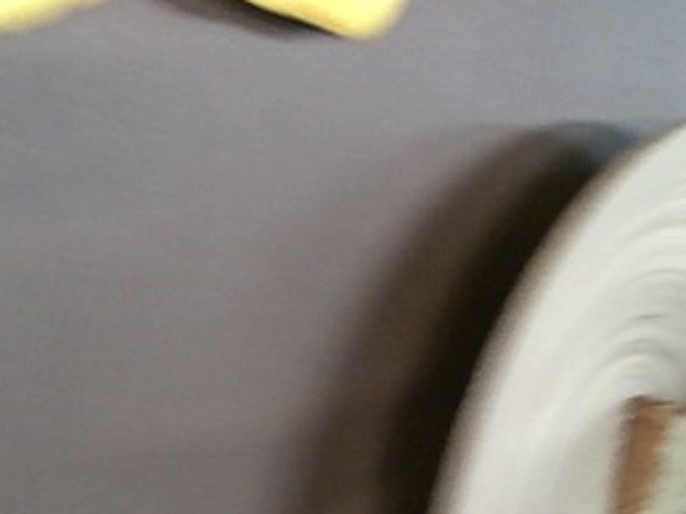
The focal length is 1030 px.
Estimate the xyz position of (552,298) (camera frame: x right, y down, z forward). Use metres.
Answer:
(0.060, 0.012, 0.301)

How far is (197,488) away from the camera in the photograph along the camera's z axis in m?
0.254

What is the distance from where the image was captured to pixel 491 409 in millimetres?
280

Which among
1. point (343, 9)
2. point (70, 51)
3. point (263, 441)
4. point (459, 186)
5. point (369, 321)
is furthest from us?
point (459, 186)

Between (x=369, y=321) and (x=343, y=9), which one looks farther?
(x=369, y=321)

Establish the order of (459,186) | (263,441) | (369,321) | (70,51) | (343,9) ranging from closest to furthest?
(70,51), (343,9), (263,441), (369,321), (459,186)

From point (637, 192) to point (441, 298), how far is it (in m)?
0.071

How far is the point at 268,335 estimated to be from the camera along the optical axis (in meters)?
0.267

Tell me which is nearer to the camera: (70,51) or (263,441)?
(70,51)

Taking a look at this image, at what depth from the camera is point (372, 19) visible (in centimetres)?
25.7

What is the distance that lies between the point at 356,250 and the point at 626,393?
141 millimetres

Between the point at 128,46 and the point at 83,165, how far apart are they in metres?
0.028

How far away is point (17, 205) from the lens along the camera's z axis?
0.213 metres

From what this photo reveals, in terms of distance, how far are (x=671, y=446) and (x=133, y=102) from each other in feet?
0.809

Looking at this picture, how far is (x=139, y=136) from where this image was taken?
23.3 centimetres

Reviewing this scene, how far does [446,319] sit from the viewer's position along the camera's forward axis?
31.9 cm

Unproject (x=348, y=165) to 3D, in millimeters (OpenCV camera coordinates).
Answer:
(1, -24, 282)

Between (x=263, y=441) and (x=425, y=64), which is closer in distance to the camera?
(x=263, y=441)

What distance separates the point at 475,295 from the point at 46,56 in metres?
0.162

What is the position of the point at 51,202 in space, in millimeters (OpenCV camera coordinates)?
(-62, -11, 218)

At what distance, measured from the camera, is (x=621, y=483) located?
375 mm

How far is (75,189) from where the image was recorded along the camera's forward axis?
0.729 ft

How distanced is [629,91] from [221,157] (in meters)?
0.189
